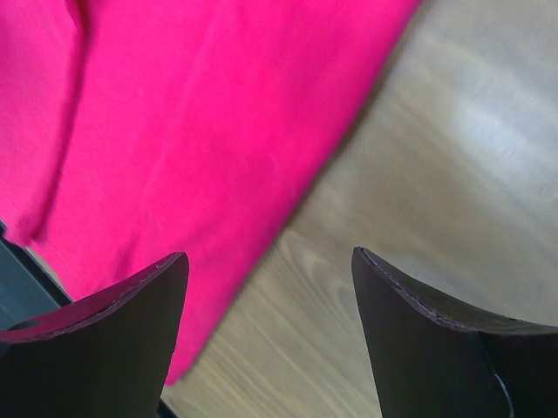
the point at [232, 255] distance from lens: 21.3 cm.
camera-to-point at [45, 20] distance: 22.6 cm.
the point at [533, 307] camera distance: 16.0 cm.
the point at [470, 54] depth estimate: 14.5 cm.
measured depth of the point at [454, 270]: 17.0 cm.
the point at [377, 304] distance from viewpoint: 11.2 cm.
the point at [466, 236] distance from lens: 16.4 cm.
